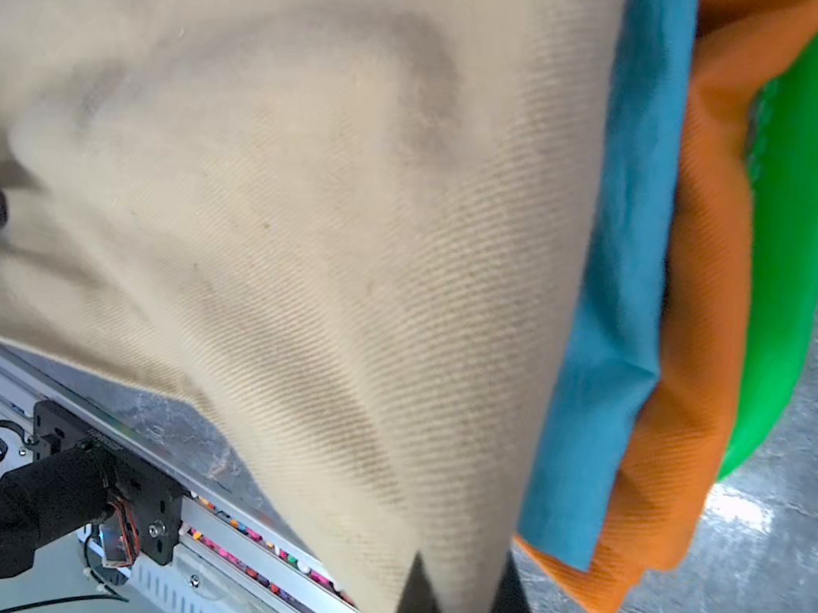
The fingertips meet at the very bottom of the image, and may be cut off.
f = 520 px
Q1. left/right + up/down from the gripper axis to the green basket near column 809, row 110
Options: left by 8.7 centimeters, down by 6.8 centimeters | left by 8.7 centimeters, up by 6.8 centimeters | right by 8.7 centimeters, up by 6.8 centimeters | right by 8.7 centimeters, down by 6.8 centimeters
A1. right by 8.7 centimeters, up by 6.8 centimeters

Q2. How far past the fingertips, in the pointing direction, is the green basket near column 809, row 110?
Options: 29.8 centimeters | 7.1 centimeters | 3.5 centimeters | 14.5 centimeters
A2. 7.1 centimeters

